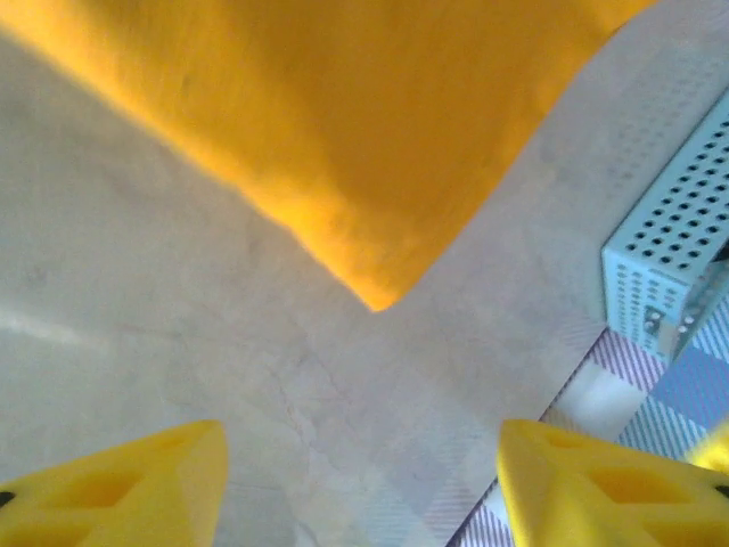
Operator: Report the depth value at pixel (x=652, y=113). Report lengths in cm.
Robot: 37.6
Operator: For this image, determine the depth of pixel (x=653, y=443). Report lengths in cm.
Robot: 58.4
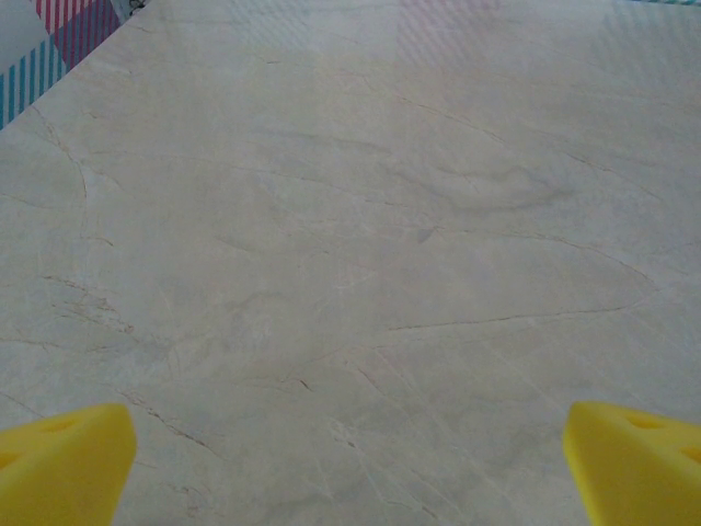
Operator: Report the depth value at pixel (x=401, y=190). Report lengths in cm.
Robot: 22.0
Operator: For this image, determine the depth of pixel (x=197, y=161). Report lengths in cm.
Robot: 23.5
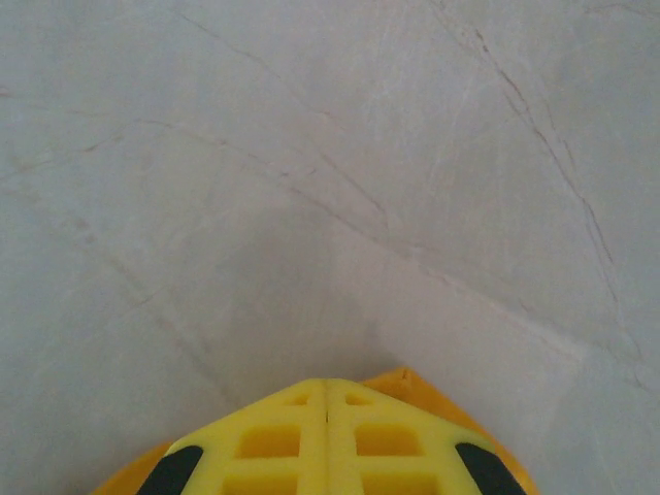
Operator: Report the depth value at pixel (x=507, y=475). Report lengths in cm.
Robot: 5.6
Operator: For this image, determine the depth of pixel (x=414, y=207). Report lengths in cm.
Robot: 10.9
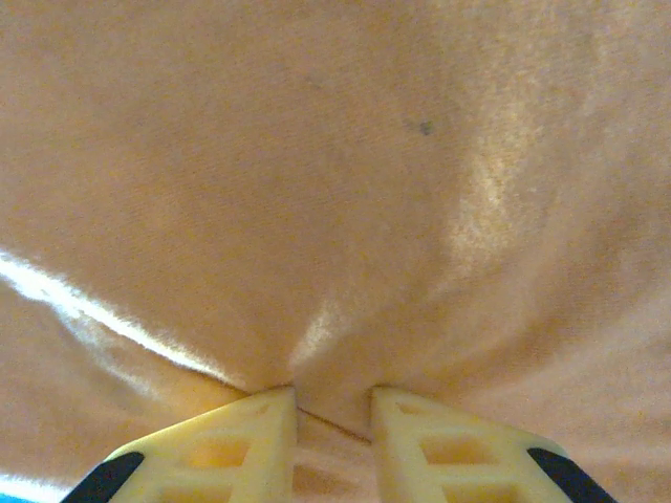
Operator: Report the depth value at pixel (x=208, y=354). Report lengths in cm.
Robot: 8.2
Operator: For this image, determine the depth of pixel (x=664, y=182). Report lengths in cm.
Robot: 6.4
